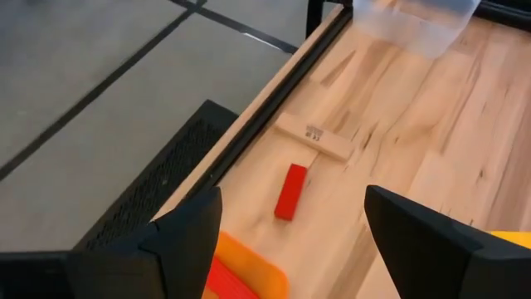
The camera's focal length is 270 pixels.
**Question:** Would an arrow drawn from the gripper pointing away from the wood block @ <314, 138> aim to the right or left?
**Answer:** Left.

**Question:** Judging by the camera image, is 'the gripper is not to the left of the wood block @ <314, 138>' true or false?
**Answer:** False.

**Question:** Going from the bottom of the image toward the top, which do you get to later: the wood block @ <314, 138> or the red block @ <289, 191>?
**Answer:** The wood block.

